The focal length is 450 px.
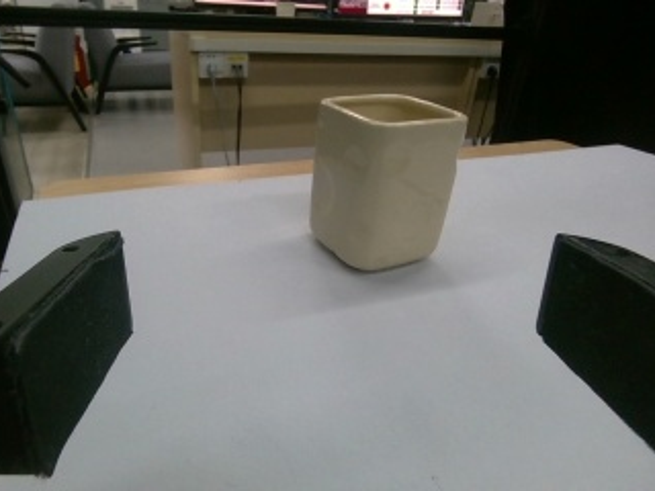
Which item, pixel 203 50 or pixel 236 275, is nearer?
pixel 236 275

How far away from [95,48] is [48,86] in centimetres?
74.4

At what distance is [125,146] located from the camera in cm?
266.7

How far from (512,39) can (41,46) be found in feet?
8.985

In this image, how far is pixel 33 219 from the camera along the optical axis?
347 mm

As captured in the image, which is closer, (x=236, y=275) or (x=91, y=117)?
(x=236, y=275)

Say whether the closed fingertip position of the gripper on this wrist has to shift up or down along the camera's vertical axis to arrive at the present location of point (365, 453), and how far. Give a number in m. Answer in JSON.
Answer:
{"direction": "down", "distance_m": 0.082}

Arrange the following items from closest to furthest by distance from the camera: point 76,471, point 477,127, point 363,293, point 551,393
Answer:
point 76,471, point 551,393, point 363,293, point 477,127

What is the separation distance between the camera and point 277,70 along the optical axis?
1.608 metres

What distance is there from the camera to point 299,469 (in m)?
0.183

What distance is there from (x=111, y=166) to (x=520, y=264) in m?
2.442

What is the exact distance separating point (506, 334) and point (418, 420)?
0.096 m

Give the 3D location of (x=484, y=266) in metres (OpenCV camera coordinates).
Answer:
(0.118, 0.016, 0.348)

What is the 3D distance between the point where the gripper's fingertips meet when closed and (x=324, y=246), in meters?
0.237

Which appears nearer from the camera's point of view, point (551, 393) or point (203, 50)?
point (551, 393)

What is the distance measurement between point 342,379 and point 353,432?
32mm

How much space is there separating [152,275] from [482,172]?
0.406 m

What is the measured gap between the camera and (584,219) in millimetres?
447

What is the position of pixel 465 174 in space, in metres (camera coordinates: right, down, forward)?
(0.160, -0.083, 0.536)

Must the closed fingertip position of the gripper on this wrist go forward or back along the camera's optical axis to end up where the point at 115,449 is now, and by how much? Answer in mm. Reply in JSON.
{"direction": "forward", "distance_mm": 65}

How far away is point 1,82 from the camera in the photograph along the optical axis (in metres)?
1.194

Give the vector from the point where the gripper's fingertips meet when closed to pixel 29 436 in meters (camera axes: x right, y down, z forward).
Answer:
(-0.042, 0.020, -0.055)

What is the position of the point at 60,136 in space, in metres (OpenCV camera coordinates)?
(-1.769, -0.727, 2.788)

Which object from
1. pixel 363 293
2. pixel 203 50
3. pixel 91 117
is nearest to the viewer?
pixel 363 293

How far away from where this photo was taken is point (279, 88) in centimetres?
164.6

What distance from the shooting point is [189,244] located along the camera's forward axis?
335 millimetres

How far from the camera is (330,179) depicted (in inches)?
12.31
